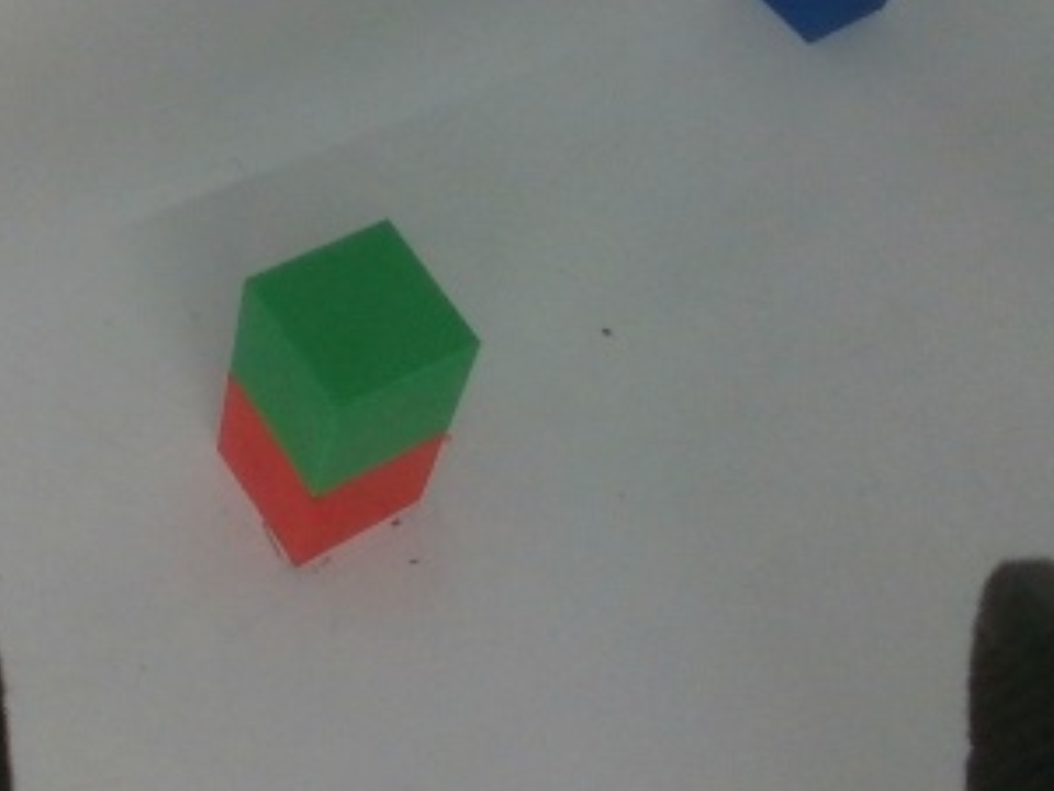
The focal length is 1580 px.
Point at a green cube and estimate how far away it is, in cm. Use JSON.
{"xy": [351, 351], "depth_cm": 44.2}
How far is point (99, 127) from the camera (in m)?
0.624
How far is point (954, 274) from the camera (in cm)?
64.6
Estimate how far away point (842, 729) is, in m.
0.521
